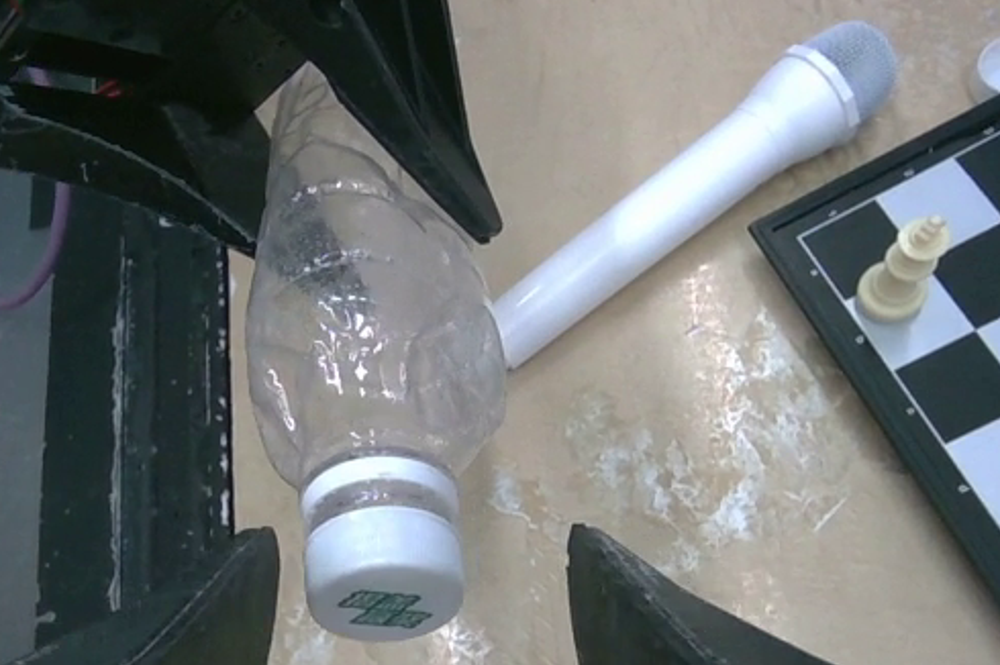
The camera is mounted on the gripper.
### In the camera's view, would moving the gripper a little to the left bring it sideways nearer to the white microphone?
No.

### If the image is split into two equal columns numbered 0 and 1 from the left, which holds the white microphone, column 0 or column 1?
Column 1.

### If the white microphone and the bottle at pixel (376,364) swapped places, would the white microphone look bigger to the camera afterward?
Yes.

